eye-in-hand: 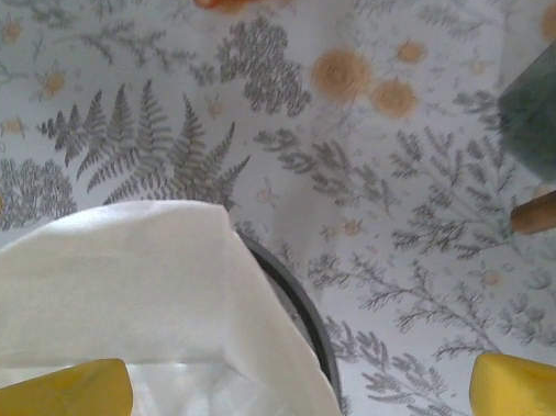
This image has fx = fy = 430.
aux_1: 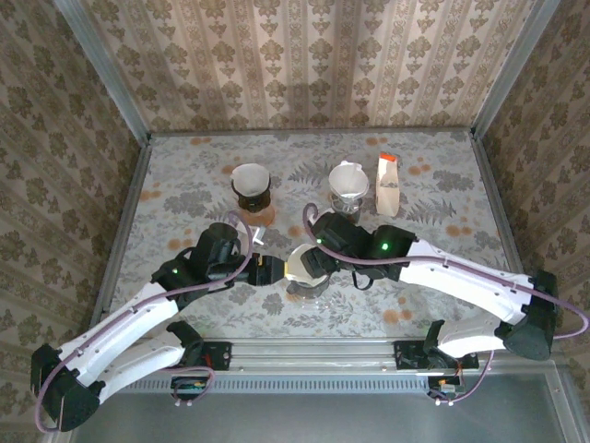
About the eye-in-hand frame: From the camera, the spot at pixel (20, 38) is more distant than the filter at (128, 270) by 20.9 centimetres.
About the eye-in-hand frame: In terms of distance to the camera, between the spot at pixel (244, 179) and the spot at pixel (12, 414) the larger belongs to the spot at pixel (244, 179).
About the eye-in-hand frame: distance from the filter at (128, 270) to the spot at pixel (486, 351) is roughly 23.7 centimetres
